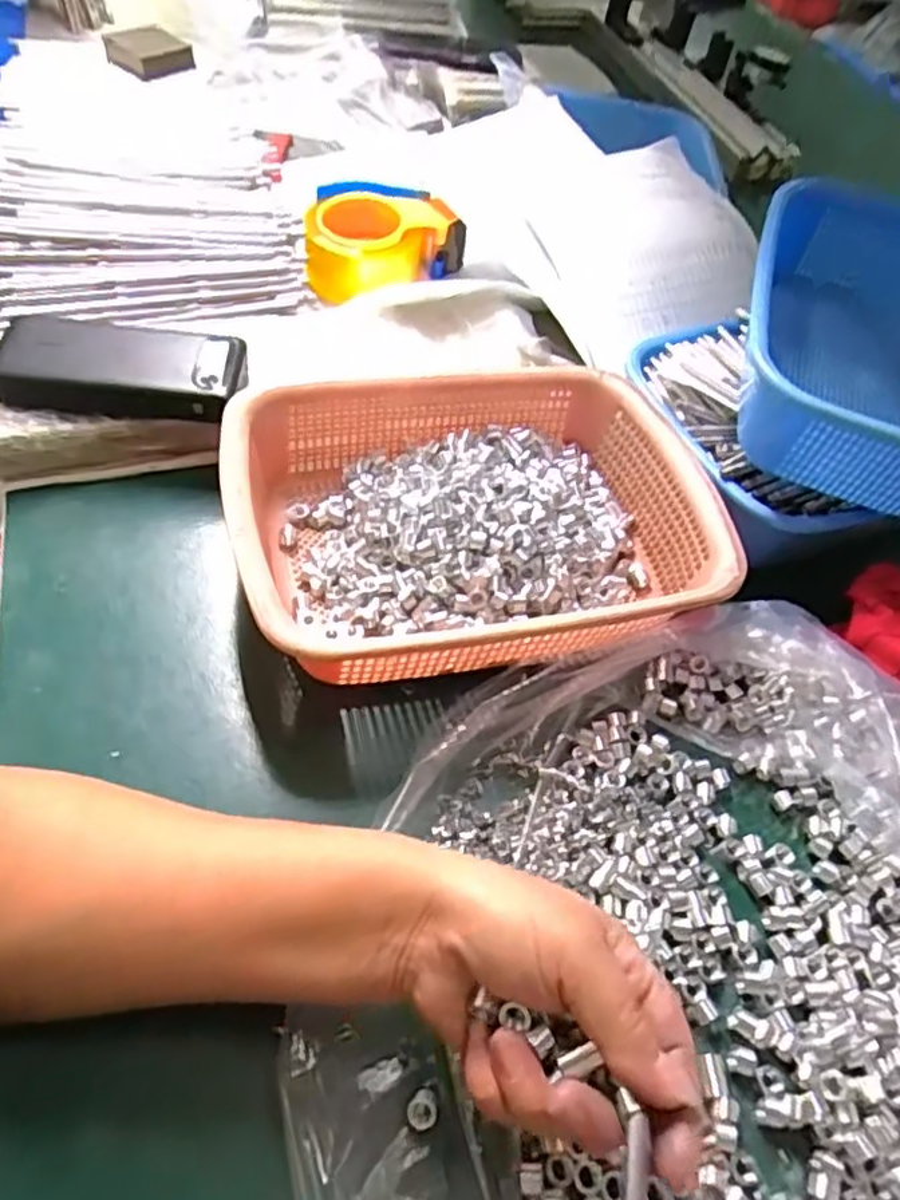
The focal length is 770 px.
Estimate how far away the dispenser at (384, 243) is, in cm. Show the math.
Endpoints: (304, 243), (465, 243)
Real span ~ 14.9 cm
Apparent span = 465 - 304 = 161 px
Distance = focal length * real span / apparent span = 770 * 14.9 / 161 = 71.3 cm
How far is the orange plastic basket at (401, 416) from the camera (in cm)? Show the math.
Endpoints: (231, 548), (726, 508)
Real span ~ 31.3 cm
Apparent span = sqrt((726 - 231)**2 + (548 - 508)**2) = 497 px
Distance = focal length * real span / apparent span = 770 * 31.3 / 497 = 48.5 cm
